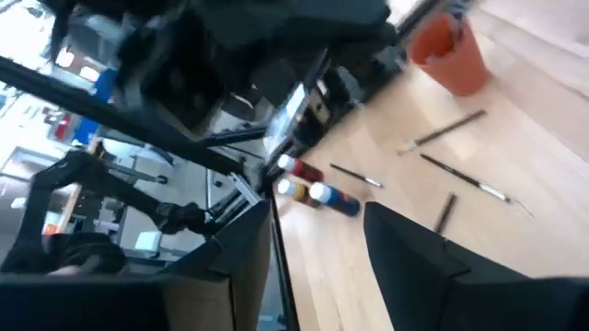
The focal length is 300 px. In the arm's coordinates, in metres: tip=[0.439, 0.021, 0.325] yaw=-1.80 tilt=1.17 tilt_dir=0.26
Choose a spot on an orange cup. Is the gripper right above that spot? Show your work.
Orange cup: at (456, 68)
Where the gripper would land: (556, 307)
Gap right in the image ≈ 0.021 m (measured in the arm's xy plane; from this camera angle, the point appears left of the landing spot)
Gap up in the image ≈ 0.281 m
Image right, in the arm's axes = (cos(yaw), sin(yaw)) = (cos(-1.80), sin(-1.80)) = (-0.227, -0.974)
Image up, in the arm's axes = (-sin(yaw), cos(yaw)) = (0.974, -0.227)
Move = gap right * image right + gap up * image up = 0.021 * (-0.227, -0.974) + 0.281 * (0.974, -0.227) = (0.269, -0.084) m
New position = tip + move = (0.439, 0.021) + (0.269, -0.084) = (0.708, -0.063) m
Distance to move = sqrt(0.269^2 + (-0.084)^2) = 0.282 m
Lined up (within 0.02 m)? 0.282 >= 0.02, so no
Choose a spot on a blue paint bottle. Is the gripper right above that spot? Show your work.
Blue paint bottle: at (324, 192)
Where the gripper would land: (556, 307)
Gap right in the image ≈ -0.212 m
Gap up in the image ≈ 0.179 m
Image right, in the arm's axes = (cos(yaw), sin(yaw)) = (cos(-1.80), sin(-1.80)) = (-0.227, -0.974)
Image up, in the arm's axes = (-sin(yaw), cos(yaw)) = (0.974, -0.227)
Move = gap right * image right + gap up * image up = -0.212 * (-0.227, -0.974) + 0.179 * (0.974, -0.227) = (0.222, 0.166) m
New position = tip + move = (0.439, 0.021) + (0.222, 0.166) = (0.661, 0.187) m
Distance to move = sqrt(0.222^2 + 0.166^2) = 0.277 m
Lined up (within 0.02 m)? 0.277 >= 0.02, so no
